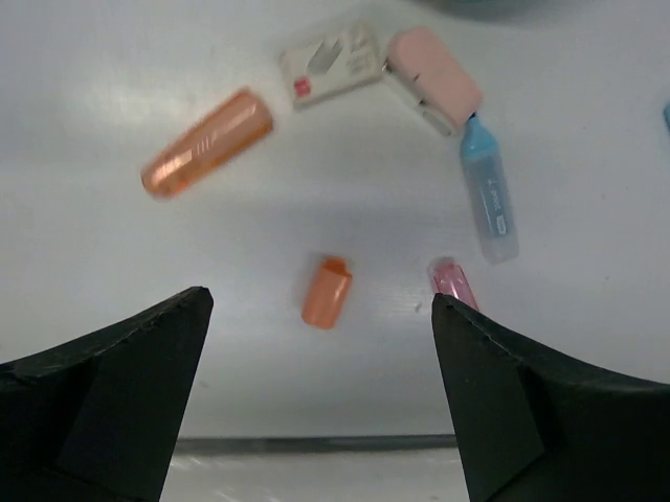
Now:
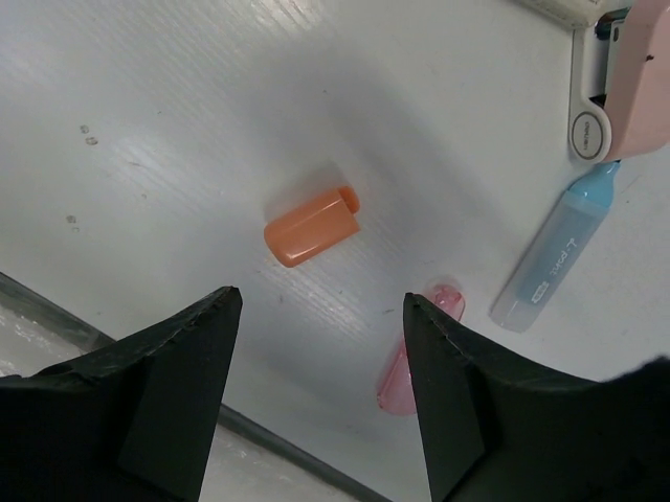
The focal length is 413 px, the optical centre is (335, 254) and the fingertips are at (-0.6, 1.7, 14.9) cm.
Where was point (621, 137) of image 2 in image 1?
[448, 116]
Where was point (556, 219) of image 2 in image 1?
[470, 176]
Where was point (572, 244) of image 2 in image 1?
[491, 183]
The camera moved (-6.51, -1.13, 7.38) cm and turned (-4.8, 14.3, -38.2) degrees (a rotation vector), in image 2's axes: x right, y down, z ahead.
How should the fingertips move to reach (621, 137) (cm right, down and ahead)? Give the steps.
Same point in image 1: (448, 116)
Lens distortion: small
Corrected for the turn = (448, 116) rotated by (4.8, -14.3, 38.2) degrees = (420, 153)
Parallax in x = 420 - 621 = -201 px
Pixels from centre = 420 - 335 = 85 px
Depth = (focal length * move right - pixels from centre * move ahead) / parallax = (413 * (-6.51) - 85 * 7.38) / (-201) = (-2688.63 - 627.3) / (-201) = -3315.93 / (-201) = 16.5 cm
Right of the camera ~ 11.6 cm
Down from the camera ~ -4.8 cm
From the fingertips = (right, down, depth) - fingertips = (11.6, -4.8, 16.5) - (-0.6, 1.7, 14.9) = (12.2, -6.5, 1.6) cm
Between the fingers? no
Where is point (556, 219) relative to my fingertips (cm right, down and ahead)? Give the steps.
Same point in image 1: (470, 176)
Lens distortion: small
Corrected for the turn = (470, 176) rotated by (4.8, -14.3, 38.2) degrees = (399, 212)
Parallax in x = 399 - 556 = -157 px
Pixels from centre = 399 - 335 = 64 px
Depth = (focal length * move right - pixels from centre * move ahead) / parallax = (413 * (-6.51) - 64 * 7.38) / (-157) = (-2688.63 - 472.32) / (-157) = -3160.95 / (-157) = 20.1 cm
Right of the camera ~ 10.9 cm
Down from the camera ~ -1.8 cm
From the fingertips = (right, down, depth) - fingertips = (10.9, -1.8, 20.1) - (-0.6, 1.7, 14.9) = (11.5, -3.5, 5.2) cm
Between the fingers? no
